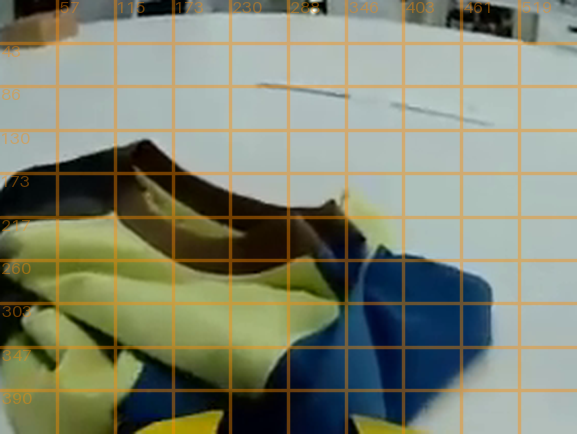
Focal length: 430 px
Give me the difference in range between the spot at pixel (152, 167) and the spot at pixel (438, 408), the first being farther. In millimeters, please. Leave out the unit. 71
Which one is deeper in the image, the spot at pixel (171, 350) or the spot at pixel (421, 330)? spot at pixel (421, 330)
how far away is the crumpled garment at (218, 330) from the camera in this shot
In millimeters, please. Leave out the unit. 148
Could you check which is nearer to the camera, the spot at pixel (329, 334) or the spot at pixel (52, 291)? spot at pixel (329, 334)
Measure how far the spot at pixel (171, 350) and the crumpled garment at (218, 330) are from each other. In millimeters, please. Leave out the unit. 20
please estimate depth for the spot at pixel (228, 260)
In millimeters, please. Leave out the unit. 191
